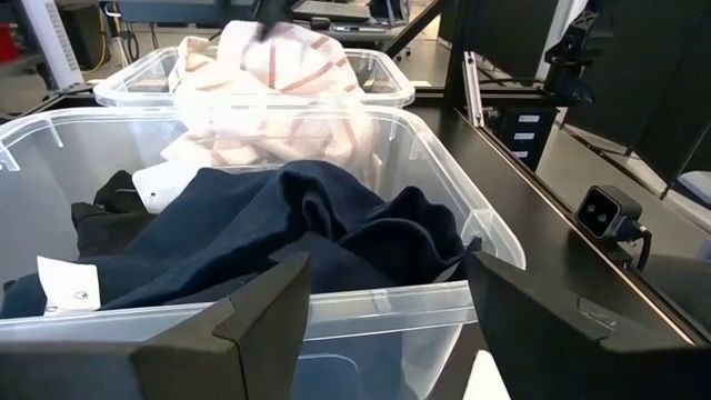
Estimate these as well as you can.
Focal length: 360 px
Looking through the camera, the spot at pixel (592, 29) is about 68.2 cm away.
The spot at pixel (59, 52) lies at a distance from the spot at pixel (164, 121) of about 333.4 cm.
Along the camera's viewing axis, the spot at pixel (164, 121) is 23.4 cm out.
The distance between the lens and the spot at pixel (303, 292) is 9.4 cm.
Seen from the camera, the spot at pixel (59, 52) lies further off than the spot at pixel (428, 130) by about 238.5 cm.
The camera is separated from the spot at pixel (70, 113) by 22.2 cm.
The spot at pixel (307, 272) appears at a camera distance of 9.9 cm.
